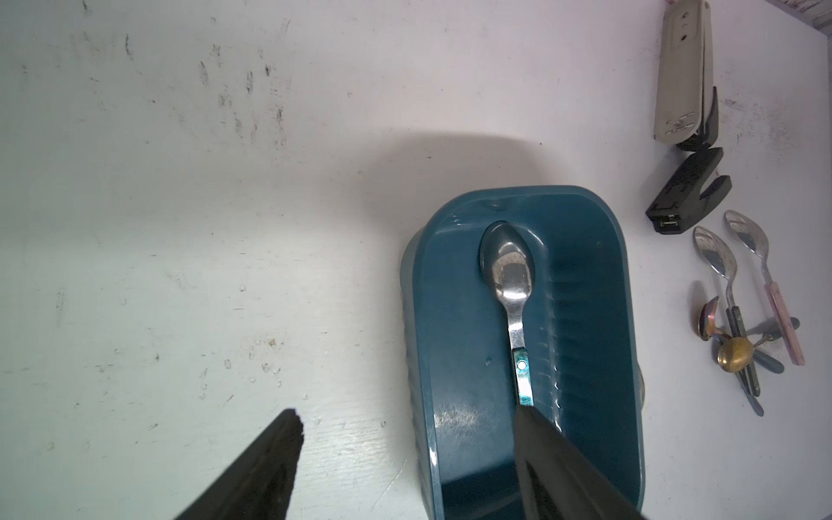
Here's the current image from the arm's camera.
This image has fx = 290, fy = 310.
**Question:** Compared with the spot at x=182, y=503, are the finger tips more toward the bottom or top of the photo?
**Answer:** top

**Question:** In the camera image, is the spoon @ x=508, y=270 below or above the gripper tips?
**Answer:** above

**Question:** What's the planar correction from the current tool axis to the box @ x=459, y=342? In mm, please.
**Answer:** right 38, then down 75

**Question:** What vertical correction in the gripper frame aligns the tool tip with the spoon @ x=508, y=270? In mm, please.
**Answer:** down 25

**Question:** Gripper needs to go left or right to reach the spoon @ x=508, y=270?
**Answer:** right

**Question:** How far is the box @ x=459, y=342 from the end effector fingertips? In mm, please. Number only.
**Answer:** 145

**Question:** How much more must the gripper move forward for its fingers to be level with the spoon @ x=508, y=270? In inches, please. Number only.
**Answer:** 5.5

